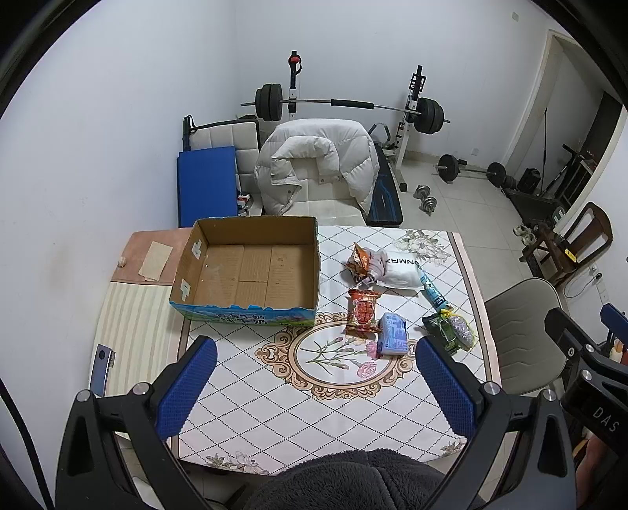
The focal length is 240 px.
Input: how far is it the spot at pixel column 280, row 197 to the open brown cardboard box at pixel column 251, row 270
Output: 23.6 inches
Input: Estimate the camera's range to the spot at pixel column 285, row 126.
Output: 35.9 inches
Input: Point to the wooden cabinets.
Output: Not in the image
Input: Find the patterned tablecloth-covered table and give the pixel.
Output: column 274, row 396
